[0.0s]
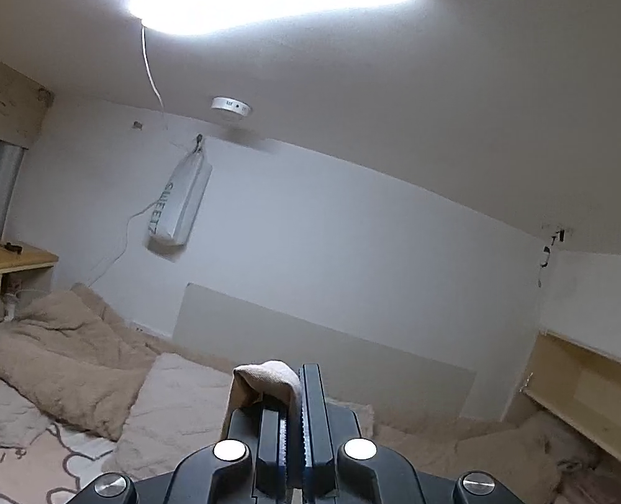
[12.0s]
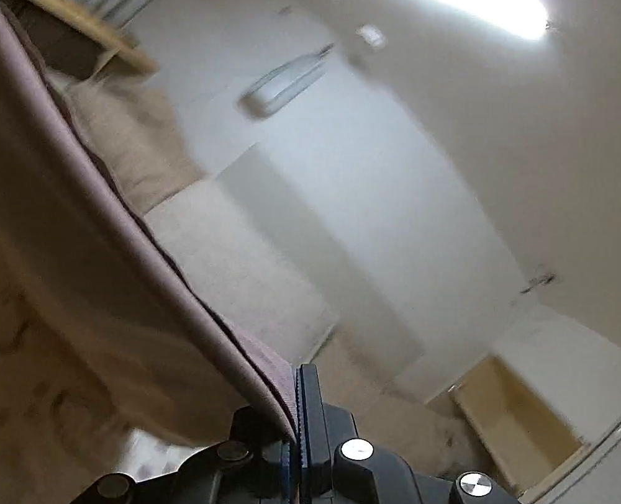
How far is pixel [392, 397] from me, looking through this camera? approximately 1.367 m
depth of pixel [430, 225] approximately 1.532 m
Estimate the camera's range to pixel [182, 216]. approximately 1.079 m
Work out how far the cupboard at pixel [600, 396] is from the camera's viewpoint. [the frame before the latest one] approximately 1.198 m
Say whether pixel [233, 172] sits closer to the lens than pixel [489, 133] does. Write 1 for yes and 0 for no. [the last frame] 0
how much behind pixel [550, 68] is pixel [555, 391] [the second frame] approximately 0.548 m
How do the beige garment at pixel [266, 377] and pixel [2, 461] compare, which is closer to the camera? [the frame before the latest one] the beige garment at pixel [266, 377]
